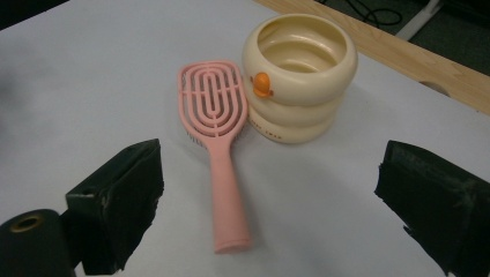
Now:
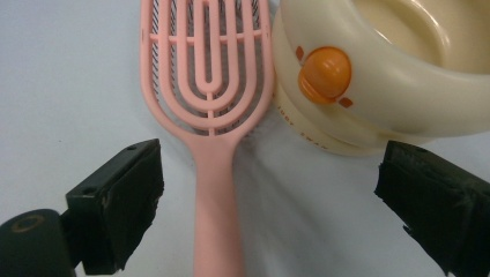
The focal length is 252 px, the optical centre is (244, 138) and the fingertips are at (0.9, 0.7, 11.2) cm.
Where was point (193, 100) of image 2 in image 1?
[206, 120]
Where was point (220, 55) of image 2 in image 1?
[218, 98]
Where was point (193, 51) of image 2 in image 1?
[204, 98]
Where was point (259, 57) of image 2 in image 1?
[238, 96]
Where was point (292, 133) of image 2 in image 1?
[263, 137]
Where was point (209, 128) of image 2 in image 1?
[215, 133]
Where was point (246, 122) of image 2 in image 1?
[235, 128]
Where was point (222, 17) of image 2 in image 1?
[218, 82]
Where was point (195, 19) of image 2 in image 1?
[204, 83]
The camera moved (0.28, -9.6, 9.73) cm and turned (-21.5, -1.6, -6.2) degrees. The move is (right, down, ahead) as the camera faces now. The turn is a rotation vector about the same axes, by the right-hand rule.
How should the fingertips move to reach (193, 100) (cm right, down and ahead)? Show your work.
In image 1: (206, 120)
Lens distortion: small
Without the rotation = (206, 120) rotated by (21.5, 1.6, 6.2) degrees = (217, 14)
Shift in y = 14 − 100 = -86 px
Pixels from centre = 14 − 138 = -124 px
Depth = (focal length × move down − pixels from centre × move ahead) / shift = (252 × (-9.6) − (-124) × 9.73) / (-86) = (-2419.2 − (-1206.52)) / (-86) = -1212.68 / (-86) = 14.1 cm
Right of the camera = (x − centre x) × depth / focal length = (193 − 244) × 14.1 / 252 = -2.9 cm
Down from the camera = (y − centre y) × depth / focal length = (100 − 138) × 14.1 / 252 = -2.1 cm
Offset = (right, down, depth) − fingertips = (-2.9, -2.1, 14.1) − (0.9, 0.7, 11.2) = (-3.8, -2.8, 2.9) cm
Between the fingers? no
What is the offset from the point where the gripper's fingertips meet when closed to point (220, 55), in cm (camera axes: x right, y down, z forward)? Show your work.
In image 1: (218, 98)
Lens distortion: small
Without the rotation = (218, 98) rotated by (21.5, 1.6, 6.2) degrees = (233, -13)
Shift in y = -13 − 55 = -68 px
Pixels from centre = -13 − 138 = -151 px
Depth = (focal length × move down − pixels from centre × move ahead) / shift = (252 × (-9.6) − (-151) × 9.73) / (-68) = (-2419.2 − (-1469.23)) / (-68) = -949.97 / (-68) = 14.0 cm
Right of the camera = (x − centre x) × depth / focal length = (220 − 244) × 14.0 / 252 = -1.3 cm
Down from the camera = (y − centre y) × depth / focal length = (55 − 138) × 14.0 / 252 = -4.6 cm
Offset = (right, down, depth) − fingertips = (-1.3, -4.6, 14.0) − (0.9, 0.7, 11.2) = (-2.2, -5.3, 2.8) cm
Between the fingers? no
